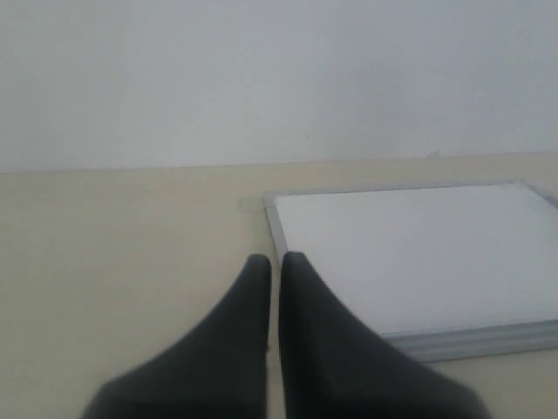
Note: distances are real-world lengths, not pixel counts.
Q1. Tell me the distance between pixel [544, 103] and pixel [288, 96].
A1. 42.5cm

Q2. From where this photo was taken, how far away is pixel [549, 355]?
A2. 36.5cm

Q3. Farther one, pixel [544, 103] or pixel [436, 389]?
A3. Pixel [544, 103]

Q4. For this photo, is pixel [22, 363] or pixel [286, 309] closer to the camera?
A4. Pixel [286, 309]

Q5. what is distance of pixel [288, 96] to the camera
A5. 65.6cm

